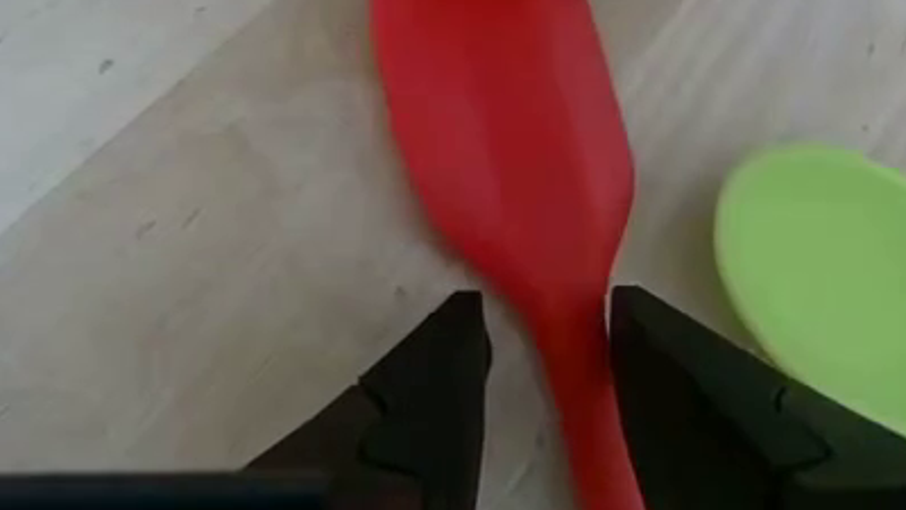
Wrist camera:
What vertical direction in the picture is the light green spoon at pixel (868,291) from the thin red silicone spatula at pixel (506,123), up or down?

down

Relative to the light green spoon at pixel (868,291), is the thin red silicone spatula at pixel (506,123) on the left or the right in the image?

left

